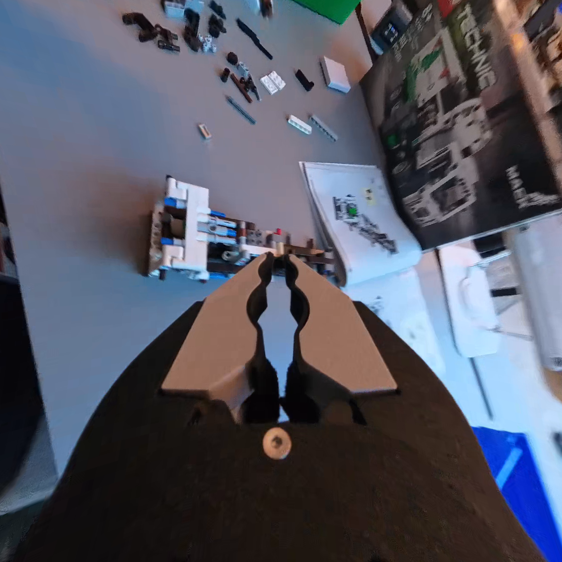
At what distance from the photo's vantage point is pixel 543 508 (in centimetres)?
29.4

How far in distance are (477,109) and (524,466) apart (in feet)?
1.541

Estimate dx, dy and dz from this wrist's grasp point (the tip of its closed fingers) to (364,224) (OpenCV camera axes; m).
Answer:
(0.130, -0.073, 0.212)

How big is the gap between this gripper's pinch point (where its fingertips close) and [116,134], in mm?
219

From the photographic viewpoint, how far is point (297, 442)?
0.050 m

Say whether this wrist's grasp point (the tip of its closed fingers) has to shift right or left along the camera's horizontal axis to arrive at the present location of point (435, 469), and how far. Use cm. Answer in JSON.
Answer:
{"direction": "right", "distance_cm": 3.1}

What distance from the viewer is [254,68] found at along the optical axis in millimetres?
335

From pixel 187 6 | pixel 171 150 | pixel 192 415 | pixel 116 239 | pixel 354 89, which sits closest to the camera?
pixel 192 415

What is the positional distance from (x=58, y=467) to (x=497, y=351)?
28.21 inches

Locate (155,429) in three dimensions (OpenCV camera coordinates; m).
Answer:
(-0.030, 0.035, 0.056)

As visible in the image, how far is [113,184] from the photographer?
0.221 meters

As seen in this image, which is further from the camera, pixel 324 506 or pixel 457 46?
pixel 457 46

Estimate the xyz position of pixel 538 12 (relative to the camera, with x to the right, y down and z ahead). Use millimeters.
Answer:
(1705, -1779, 1563)

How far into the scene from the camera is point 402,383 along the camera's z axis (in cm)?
6.5

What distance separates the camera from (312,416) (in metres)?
0.250

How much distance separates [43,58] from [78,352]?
0.870 ft

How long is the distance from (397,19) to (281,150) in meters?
0.449

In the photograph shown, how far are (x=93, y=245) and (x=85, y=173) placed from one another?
0.221 feet

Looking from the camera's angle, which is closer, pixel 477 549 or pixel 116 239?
pixel 477 549

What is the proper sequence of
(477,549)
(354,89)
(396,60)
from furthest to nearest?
(354,89)
(396,60)
(477,549)

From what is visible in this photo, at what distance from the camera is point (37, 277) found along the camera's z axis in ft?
0.601

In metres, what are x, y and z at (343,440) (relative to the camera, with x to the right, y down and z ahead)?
(0.013, 0.034, 0.050)

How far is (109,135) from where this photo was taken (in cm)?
22.7

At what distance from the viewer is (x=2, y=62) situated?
19.8cm

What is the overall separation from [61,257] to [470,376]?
62.4cm

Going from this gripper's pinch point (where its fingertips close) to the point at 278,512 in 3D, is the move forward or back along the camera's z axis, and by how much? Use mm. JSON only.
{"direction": "back", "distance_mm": 111}

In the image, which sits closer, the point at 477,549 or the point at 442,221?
the point at 477,549
